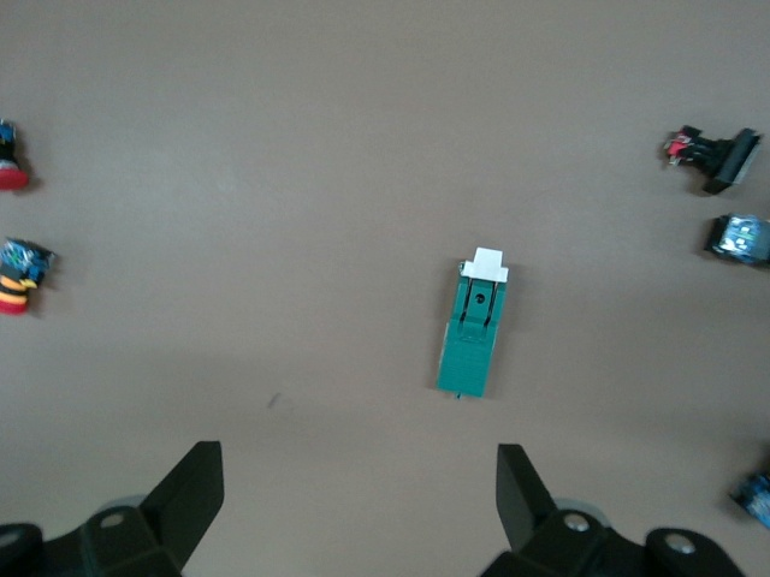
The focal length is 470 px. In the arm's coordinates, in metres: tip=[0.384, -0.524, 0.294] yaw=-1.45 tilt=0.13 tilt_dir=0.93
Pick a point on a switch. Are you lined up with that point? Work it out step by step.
Switch: pixel (474, 325)
Where the gripper would land: (406, 356)
Offset right in the picture ~ 0.063 m
Offset up in the picture ~ 0.032 m
Picture right, in the arm's axes = (cos(yaw), sin(yaw)) = (cos(-1.45), sin(-1.45)) = (0.121, -0.993)
Picture up, in the arm's axes = (-sin(yaw), cos(yaw)) = (0.993, 0.121)
Move = offset right * picture right + offset up * picture up = 0.063 * (0.121, -0.993) + 0.032 * (0.993, 0.121) = (0.039, -0.059) m
Goal = tip + move = (0.384, -0.524) + (0.039, -0.059) = (0.423, -0.583) m
Distance to move = sqrt(0.039**2 + (-0.059)**2) = 0.071 m
Lined up (within 0.02 m)? 0.071 >= 0.02, so no
